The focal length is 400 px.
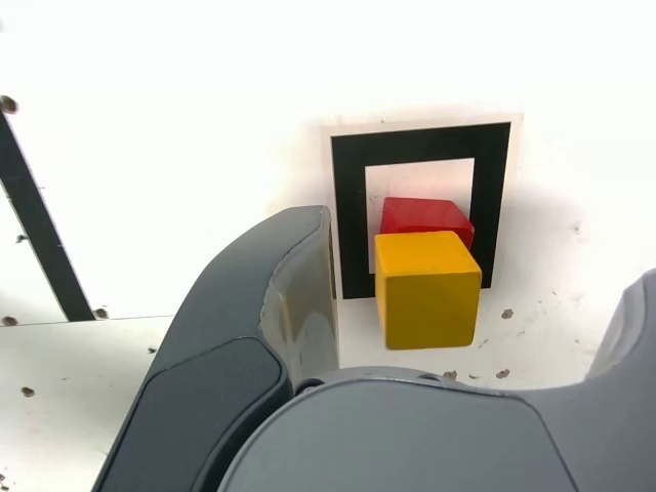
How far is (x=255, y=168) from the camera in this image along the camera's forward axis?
225mm

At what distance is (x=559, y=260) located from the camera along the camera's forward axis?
0.25 m

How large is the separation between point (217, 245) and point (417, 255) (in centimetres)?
12.7

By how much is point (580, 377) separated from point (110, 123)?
1.181 ft

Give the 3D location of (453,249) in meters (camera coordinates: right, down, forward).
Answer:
(0.059, 0.001, 0.182)

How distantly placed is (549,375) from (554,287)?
8.0 centimetres

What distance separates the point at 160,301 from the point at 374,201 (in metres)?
0.15

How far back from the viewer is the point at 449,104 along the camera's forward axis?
0.21 metres

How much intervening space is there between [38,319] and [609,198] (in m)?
0.37

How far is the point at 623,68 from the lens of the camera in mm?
202

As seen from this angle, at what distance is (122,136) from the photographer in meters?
0.22

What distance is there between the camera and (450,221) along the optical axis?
0.20 metres

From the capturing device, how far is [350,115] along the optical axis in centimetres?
21.2

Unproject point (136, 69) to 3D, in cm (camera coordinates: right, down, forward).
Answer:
(-9.5, -9.0, 20.1)

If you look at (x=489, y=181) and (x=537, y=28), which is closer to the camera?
(x=537, y=28)

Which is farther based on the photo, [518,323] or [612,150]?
[518,323]

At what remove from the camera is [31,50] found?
0.647 feet

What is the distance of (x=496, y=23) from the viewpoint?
0.19 meters

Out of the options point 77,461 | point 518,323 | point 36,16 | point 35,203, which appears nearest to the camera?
point 36,16

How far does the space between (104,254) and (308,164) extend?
0.14 metres

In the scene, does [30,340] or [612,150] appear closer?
[612,150]

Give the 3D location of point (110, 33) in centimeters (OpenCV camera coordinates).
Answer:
(-10.5, -10.4, 19.4)

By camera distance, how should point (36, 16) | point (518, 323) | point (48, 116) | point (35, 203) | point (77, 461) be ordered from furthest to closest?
point (77, 461) > point (518, 323) > point (35, 203) > point (48, 116) > point (36, 16)
